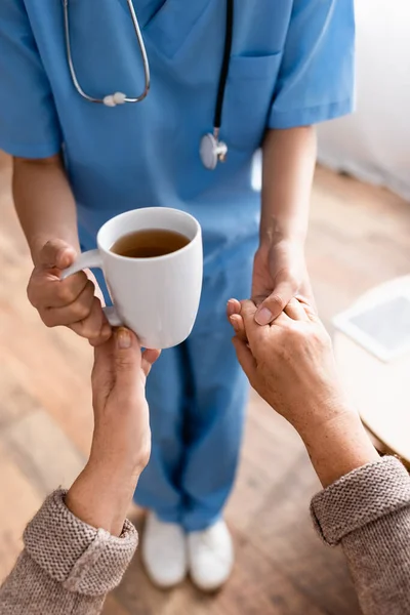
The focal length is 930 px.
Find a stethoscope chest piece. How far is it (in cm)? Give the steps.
Position in the image: (212, 151)
Edge pixels: (210, 132), (212, 170)
Span in the image = sqrt((212 - 210)^2 + (170 - 132)^2) = 38 px
Physical span ≈ 4.6 cm
Distance = focal length * physical span / span in the image = 930 * 4.6 / 38 = 112.6 cm
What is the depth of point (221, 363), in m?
1.315
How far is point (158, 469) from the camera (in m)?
1.412
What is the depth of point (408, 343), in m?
1.302
